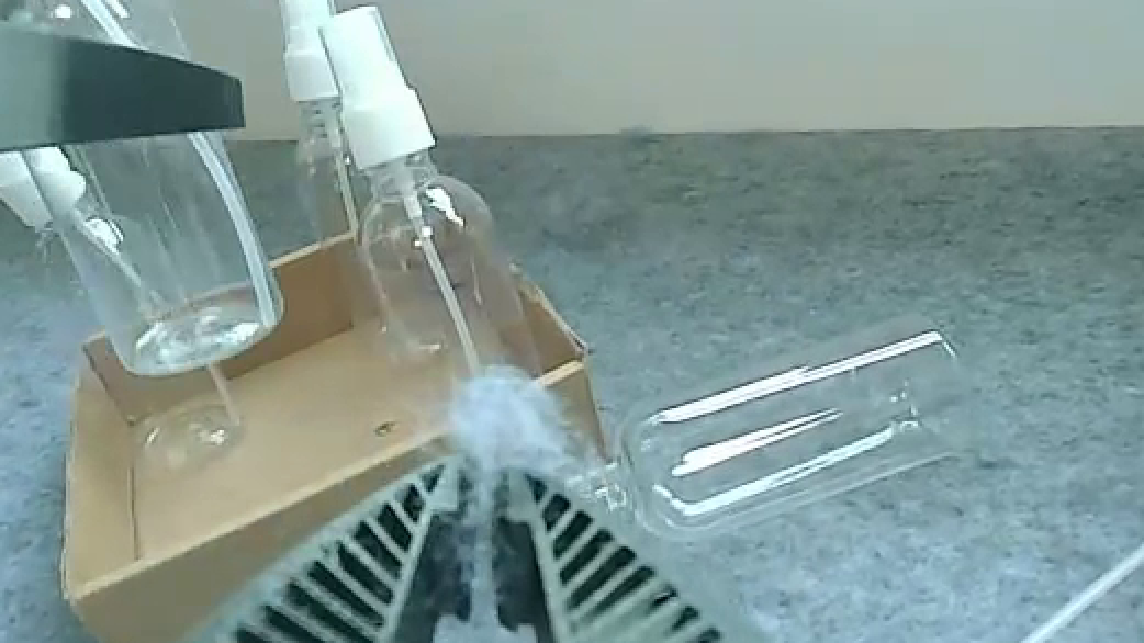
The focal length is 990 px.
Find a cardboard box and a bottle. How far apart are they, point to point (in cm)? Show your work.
Cardboard box: at (159, 521), depth ≈ 33.9 cm
Bottle: at (435, 266), depth ≈ 28.6 cm
Gap in the image plane ≈ 13.2 cm
Depth gap = 33.9 - 28.6 = 5.3 cm
Total distance = √(gap in the image plane² + depth gap²) = √(13.2² + 5.3²) = 14.2 cm
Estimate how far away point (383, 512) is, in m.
0.12
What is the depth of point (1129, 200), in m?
0.36
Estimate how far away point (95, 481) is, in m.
0.32
